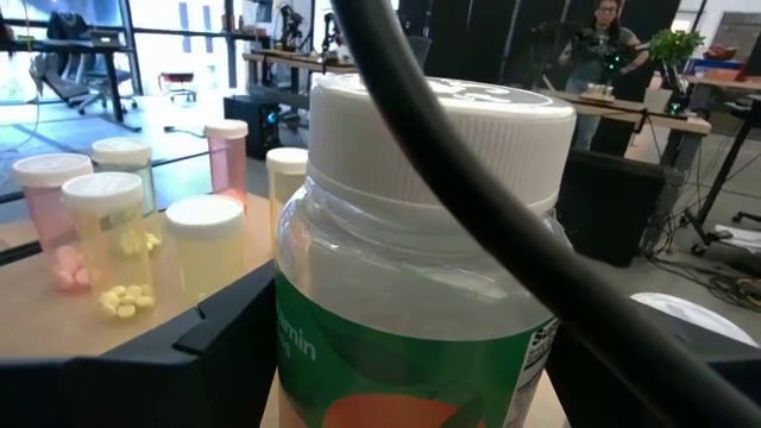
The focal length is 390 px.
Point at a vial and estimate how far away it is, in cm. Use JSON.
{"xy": [43, 171], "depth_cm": 15.9}
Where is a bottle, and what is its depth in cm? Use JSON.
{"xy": [101, 194], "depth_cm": 14.7}
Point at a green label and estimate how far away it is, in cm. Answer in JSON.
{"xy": [371, 378], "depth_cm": 6.3}
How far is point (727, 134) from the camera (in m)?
3.06
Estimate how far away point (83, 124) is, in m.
3.54
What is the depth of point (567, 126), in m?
0.06
